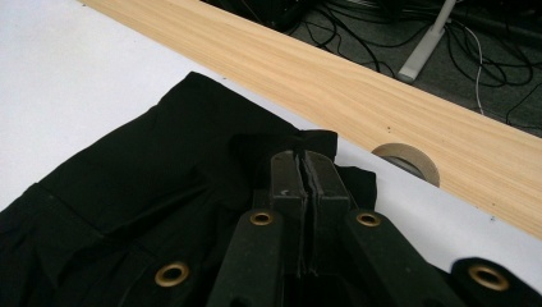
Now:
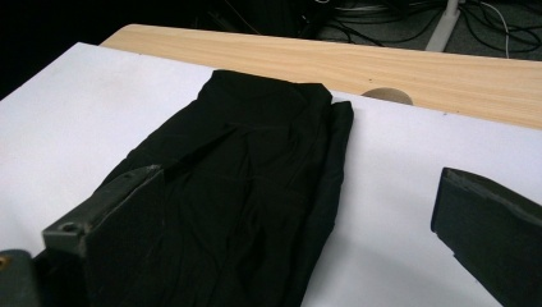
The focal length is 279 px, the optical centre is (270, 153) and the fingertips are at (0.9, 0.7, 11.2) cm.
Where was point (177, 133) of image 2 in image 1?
[114, 172]
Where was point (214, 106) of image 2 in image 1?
[181, 129]
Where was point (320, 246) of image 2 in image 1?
out of view
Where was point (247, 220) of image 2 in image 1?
out of view
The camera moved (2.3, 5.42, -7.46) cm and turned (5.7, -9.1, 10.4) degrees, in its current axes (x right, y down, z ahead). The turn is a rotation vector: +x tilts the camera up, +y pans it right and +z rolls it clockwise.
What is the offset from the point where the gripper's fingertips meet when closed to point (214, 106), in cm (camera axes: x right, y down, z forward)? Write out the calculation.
Match in image 1: (181, 129)
Lens distortion: small
With the camera's turn undone = (181, 129) rotated by (-5.7, 9.1, -10.4) degrees = (227, 169)
Disparity in y = 169 - 106 = 63 px
Pixels from centre = 169 - 153 = 16 px
Depth = (focal length × move down - pixels from centre × move ahead) / disparity = (279 × 5.42 - 16 × (-7.46)) / 63 = (1512.18 - (-119.36)) / 63 = 1631.54 / 63 = 25.9 cm
Right of the camera = (x - centre x) × depth / focal length = (214 - 270) × 25.9 / 279 = -5.2 cm
Down from the camera = (y - centre y) × depth / focal length = (106 - 153) × 25.9 / 279 = -4.4 cm
Offset = (right, down, depth) - fingertips = (-5.2, -4.4, 25.9) - (0.9, 0.7, 11.2) = (-6.1, -5.1, 14.7) cm
Between the fingers? no
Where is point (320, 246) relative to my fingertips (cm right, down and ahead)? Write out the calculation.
Match in image 1: out of view, so can't triangulate
Depth by eye ≈ 15.8 cm
Right of the camera = (x - centre x) × depth / focal length = (320 - 270) × 15.8 / 279 = 2.8 cm
Down from the camera = (y - centre y) × depth / focal length = (246 - 153) × 15.8 / 279 = 5.3 cm
Offset = (right, down, depth) - fingertips = (2.8, 5.3, 15.8) - (0.9, 0.7, 11.2) = (1.9, 4.6, 4.6) cm
Between the fingers? no
